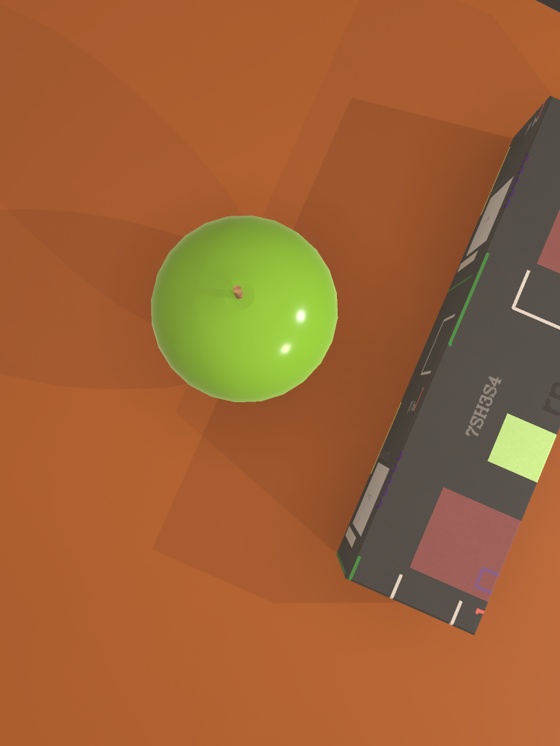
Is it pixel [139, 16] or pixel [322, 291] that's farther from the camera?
pixel [139, 16]

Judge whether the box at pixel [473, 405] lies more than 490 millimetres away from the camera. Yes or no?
no

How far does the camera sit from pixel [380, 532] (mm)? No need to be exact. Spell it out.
two hundred eleven millimetres

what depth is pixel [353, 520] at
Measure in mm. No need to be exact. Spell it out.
two hundred forty-one millimetres

